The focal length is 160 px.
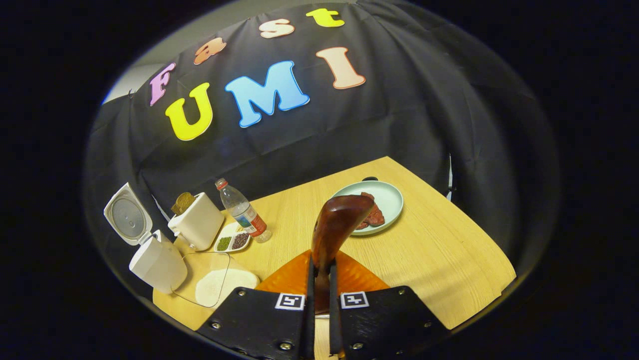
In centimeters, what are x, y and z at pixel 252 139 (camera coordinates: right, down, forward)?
(-32.0, -22.7, 68.7)

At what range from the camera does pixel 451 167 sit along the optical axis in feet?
1.805

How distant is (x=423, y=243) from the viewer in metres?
0.239

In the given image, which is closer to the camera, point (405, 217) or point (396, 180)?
point (405, 217)

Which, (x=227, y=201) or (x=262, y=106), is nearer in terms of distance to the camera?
(x=227, y=201)

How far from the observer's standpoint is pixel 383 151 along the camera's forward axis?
72.3 cm

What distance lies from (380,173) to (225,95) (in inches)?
31.63

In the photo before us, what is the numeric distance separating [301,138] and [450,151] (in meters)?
0.689

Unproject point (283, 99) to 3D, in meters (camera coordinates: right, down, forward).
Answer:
(-0.165, -0.417, 0.618)

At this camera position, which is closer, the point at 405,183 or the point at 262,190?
the point at 405,183

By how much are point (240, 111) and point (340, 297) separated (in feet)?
2.656

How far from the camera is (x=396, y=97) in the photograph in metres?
0.584

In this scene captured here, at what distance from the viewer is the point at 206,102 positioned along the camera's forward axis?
0.558 metres

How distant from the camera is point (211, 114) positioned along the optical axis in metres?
0.597

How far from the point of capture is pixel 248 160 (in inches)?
28.69

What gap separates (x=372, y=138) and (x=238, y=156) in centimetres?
65.7

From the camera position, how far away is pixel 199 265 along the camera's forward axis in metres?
0.291

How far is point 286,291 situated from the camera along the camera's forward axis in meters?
0.073

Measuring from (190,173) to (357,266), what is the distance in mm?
1011

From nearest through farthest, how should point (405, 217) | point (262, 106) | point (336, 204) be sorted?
point (336, 204)
point (405, 217)
point (262, 106)

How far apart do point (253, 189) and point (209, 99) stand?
60.3 centimetres

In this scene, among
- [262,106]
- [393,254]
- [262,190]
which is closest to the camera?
[393,254]

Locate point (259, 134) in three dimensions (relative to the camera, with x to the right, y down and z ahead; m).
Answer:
(-0.280, -0.252, 0.679)
